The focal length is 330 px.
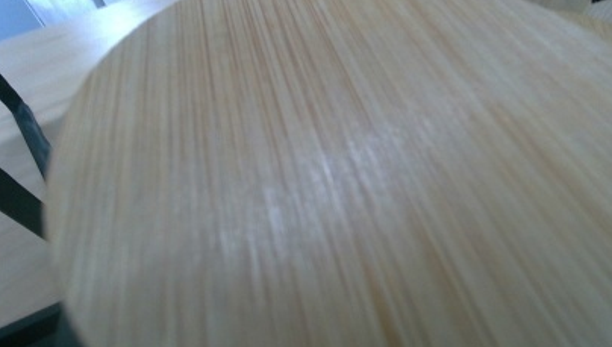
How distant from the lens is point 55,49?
37.5cm

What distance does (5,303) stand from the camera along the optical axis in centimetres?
18.6

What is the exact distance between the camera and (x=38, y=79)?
1.100 feet

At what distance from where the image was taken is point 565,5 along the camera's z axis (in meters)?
0.264

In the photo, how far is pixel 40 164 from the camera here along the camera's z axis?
244mm

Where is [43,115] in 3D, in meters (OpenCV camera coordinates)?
(-0.237, -0.052, 0.296)

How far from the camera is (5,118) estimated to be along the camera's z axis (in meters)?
0.296

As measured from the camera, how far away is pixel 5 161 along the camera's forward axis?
0.860ft

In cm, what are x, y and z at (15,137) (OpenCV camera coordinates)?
(-24.8, -3.1, 28.0)

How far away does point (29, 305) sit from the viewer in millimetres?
185

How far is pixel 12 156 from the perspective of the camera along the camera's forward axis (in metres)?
0.265

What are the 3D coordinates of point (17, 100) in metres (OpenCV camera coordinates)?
(-0.260, -0.066, 0.295)
